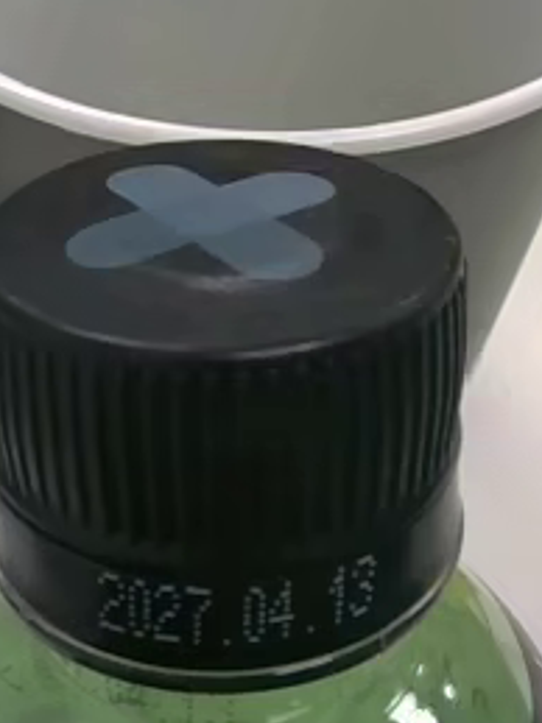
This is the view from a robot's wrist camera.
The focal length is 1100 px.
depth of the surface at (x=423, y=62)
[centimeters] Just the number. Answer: 40.6
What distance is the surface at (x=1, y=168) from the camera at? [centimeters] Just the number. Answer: 26.4
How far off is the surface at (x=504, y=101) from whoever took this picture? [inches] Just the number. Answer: 9.0
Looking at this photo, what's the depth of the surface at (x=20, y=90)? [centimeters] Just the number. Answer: 22.8
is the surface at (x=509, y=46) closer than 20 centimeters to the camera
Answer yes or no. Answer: no
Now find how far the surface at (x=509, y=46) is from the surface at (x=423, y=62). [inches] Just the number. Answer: 1.8
